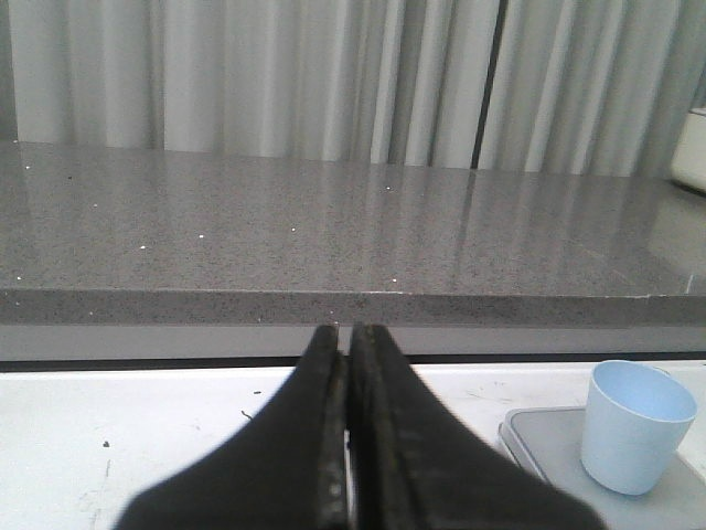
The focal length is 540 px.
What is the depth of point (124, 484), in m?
0.444
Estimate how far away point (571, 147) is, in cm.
129.8
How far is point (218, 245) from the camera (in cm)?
68.4
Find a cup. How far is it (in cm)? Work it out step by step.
Location: (633, 438)
Opposite edges: (611, 489), (652, 368)
Apparent size = √((652 − 611)² + (489 − 368)²) = 128 px
True size ≈ 10.2 cm
Distance from the camera = focal length × true size / apparent size = 540 × 10.2 / 128 = 43.0 cm
